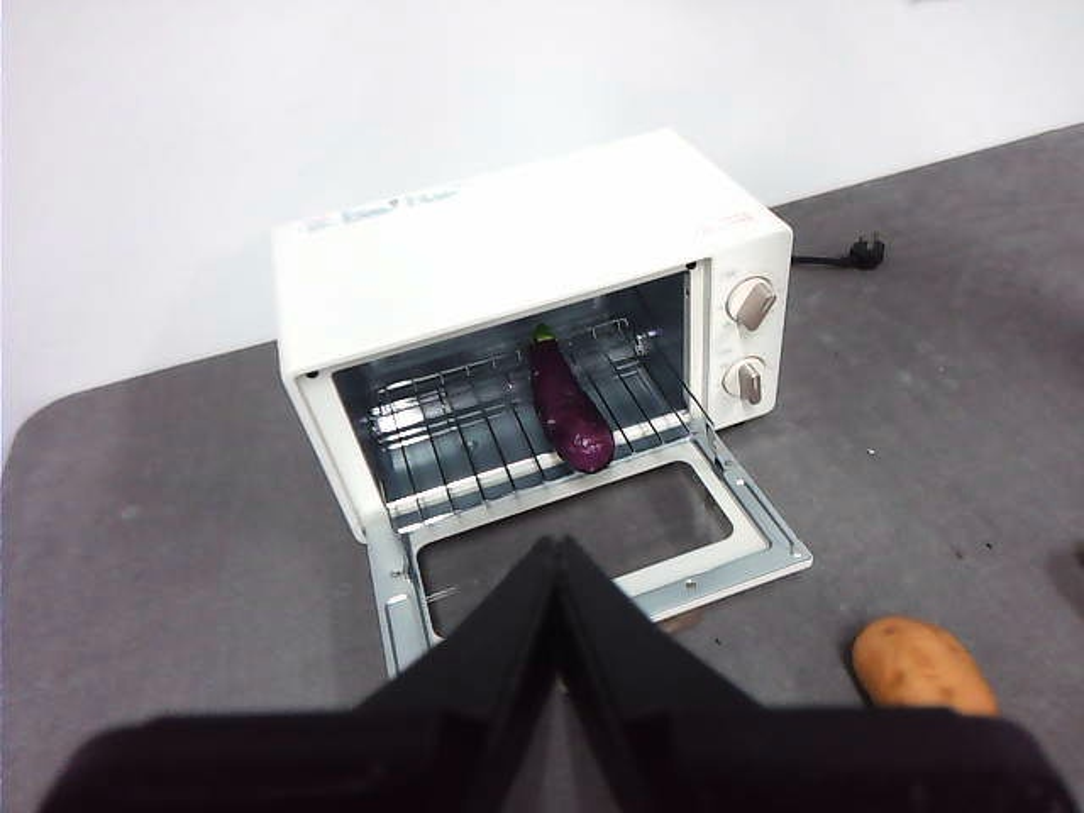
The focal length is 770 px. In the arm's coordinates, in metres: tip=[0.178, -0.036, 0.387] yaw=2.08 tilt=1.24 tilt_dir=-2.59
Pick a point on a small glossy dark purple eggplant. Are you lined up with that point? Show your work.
Small glossy dark purple eggplant: pixel (571, 409)
Going straight down, the gripper lands: below the picture
Gap right in the picture ≈ -0.020 m
Gap up in the picture ≈ 0.352 m
Picture right, in the arm's axes = (cos(yaw), sin(yaw)) = (cos(2.08), sin(2.08)) = (-0.487, 0.873)
Picture up, in the arm's axes = (-sin(yaw), cos(yaw)) = (-0.873, -0.487)
Move = gap right × picture right + gap up × picture up = -0.020 × (-0.487, 0.873) + 0.352 × (-0.873, -0.487) = (-0.298, -0.189) m
Target = tip + move = (0.178, -0.036) + (-0.298, -0.189) = (-0.120, -0.225) m
Length of the move = √((-0.298)² + (-0.189)²) = 0.353 m
Lined up (within 0.02 m)? 0.353 ≥ 0.02, so no
